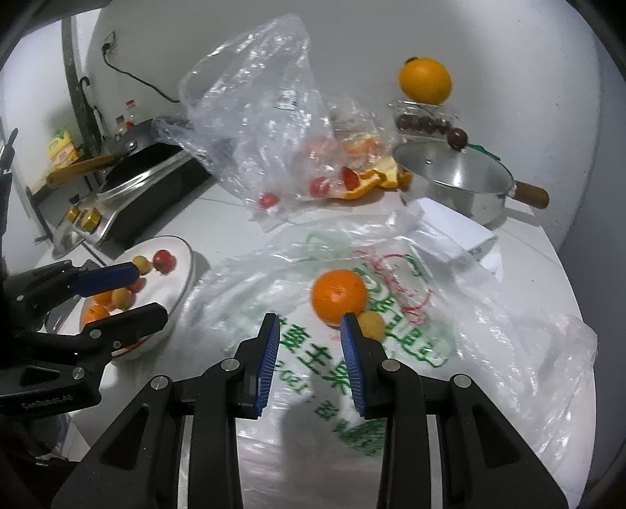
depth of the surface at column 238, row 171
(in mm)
About 342 mm.
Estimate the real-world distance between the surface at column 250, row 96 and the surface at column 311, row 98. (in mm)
About 80 mm.
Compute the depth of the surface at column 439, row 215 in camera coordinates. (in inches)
About 6.5 in.
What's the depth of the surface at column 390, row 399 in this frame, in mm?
About 66 mm.
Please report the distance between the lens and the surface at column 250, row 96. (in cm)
About 25.9 cm.
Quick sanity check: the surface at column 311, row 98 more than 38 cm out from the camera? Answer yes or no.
No.
